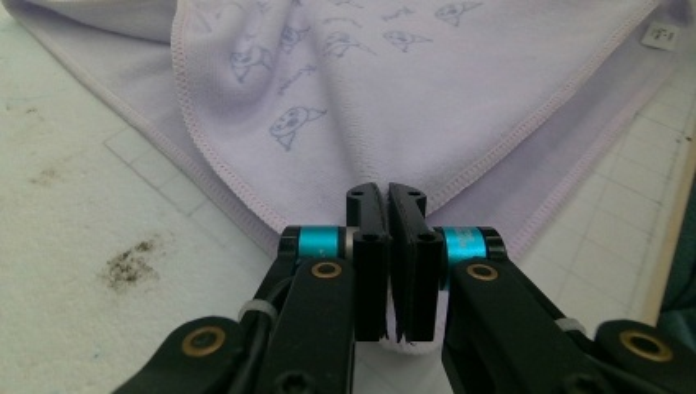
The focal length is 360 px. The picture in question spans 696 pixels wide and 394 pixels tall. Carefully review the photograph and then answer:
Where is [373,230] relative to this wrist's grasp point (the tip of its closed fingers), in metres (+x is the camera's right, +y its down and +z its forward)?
(-0.004, 0.000, -0.031)

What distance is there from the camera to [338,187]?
0.503 feet

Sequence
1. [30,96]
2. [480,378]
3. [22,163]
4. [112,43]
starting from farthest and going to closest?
[112,43], [30,96], [22,163], [480,378]

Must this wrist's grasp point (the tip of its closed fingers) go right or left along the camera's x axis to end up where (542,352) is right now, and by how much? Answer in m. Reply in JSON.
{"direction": "right", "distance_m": 0.018}

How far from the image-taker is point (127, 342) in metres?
0.126

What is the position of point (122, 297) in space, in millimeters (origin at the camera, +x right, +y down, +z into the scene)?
(-86, 39, 135)

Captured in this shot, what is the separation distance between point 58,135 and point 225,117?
9.1cm

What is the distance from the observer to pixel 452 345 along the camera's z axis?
0.245 feet

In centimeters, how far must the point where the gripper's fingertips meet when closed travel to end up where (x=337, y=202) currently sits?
3.8

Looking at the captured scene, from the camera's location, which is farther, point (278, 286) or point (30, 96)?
point (30, 96)

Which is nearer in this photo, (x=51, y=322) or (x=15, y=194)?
(x=51, y=322)

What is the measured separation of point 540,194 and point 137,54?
0.249m

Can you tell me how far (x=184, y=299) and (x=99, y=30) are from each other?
8.46 inches

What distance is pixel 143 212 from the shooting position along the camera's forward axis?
158mm

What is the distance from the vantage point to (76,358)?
0.123 meters

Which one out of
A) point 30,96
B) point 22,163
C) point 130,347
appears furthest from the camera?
point 30,96

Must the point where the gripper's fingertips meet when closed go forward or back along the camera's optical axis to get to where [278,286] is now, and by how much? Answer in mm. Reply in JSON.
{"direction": "back", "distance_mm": 41}

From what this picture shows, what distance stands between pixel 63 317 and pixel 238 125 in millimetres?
107

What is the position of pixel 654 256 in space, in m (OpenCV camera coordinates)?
(0.128, 0.025, 0.148)

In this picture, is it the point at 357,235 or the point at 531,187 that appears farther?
the point at 531,187

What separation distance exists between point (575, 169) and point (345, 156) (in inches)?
4.52

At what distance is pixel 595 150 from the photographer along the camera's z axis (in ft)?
0.600

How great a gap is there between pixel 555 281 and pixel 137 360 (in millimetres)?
159

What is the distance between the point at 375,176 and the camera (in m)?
0.137

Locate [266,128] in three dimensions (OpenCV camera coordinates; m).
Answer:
(-0.041, -0.034, 0.180)

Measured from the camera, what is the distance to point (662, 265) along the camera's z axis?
0.146 m

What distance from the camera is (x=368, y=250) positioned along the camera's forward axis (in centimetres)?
7.9
